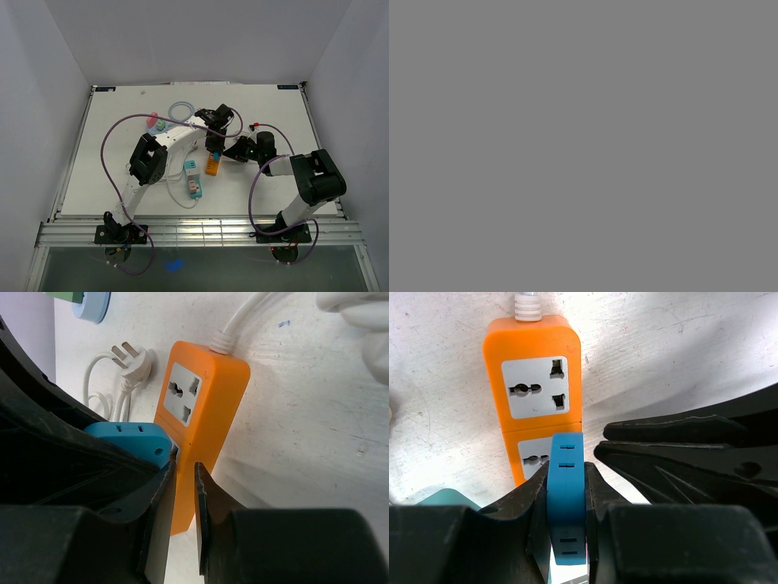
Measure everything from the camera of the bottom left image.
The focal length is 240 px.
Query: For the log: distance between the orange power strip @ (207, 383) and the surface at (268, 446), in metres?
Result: 0.053 m.
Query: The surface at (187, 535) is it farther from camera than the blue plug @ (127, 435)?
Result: Yes.
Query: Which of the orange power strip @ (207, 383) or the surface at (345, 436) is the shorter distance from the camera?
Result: The surface at (345, 436).
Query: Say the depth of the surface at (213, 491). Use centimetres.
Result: 9.7 cm.
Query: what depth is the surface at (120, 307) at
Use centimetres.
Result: 29.3 cm.
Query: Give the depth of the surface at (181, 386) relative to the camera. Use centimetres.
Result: 15.7 cm.
